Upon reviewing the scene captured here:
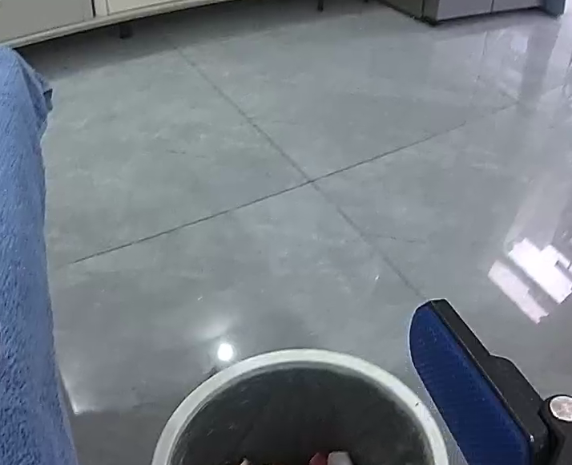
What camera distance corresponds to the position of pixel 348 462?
498mm

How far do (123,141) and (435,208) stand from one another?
0.745m

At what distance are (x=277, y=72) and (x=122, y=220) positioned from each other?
744mm

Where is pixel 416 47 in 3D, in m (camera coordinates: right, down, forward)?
(0.492, -0.644, 1.649)

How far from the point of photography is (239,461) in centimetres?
50.8

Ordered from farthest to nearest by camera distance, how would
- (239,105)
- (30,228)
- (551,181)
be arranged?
(239,105), (551,181), (30,228)

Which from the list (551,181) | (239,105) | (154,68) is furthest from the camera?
(154,68)

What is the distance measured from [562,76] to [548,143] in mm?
565

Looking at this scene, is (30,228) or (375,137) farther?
(375,137)

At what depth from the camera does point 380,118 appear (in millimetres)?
1273

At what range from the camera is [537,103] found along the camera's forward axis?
1.418 metres

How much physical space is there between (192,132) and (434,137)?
2.035ft

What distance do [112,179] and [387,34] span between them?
1206 millimetres

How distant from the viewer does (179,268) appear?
86.8 cm

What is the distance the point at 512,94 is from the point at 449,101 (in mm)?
271

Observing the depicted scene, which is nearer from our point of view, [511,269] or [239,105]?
[511,269]

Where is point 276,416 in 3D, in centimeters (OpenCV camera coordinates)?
(-0.4, 19.2, 49.0)

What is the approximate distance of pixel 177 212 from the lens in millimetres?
975

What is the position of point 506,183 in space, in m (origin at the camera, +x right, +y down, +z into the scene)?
(0.535, -0.101, 1.100)

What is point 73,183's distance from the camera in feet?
3.331

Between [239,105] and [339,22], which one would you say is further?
[339,22]

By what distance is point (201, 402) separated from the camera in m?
0.414

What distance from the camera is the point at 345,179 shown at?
1.079 m
